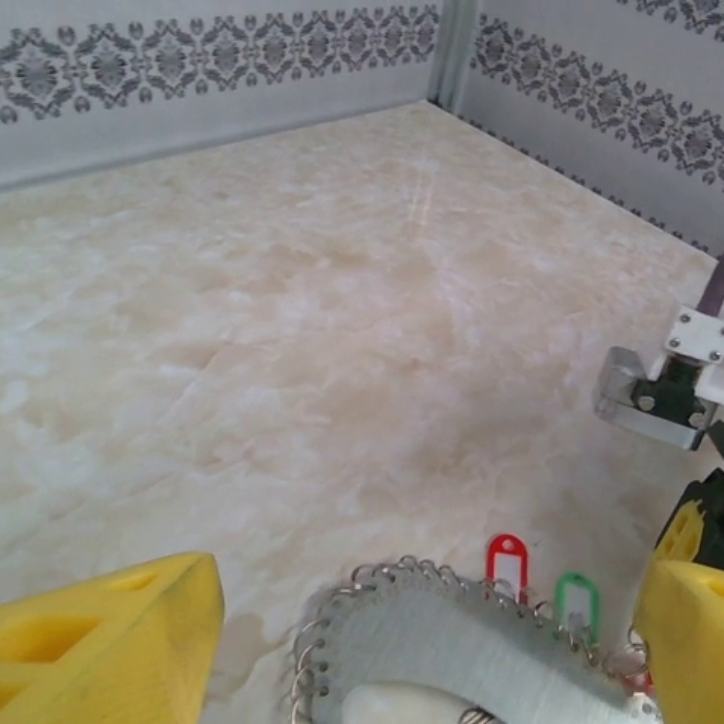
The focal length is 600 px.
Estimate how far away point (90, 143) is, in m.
0.542
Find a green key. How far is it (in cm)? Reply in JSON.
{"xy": [576, 600], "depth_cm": 31.8}
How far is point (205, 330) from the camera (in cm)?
41.2
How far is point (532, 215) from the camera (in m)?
0.622
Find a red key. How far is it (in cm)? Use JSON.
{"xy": [505, 555], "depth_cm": 33.0}
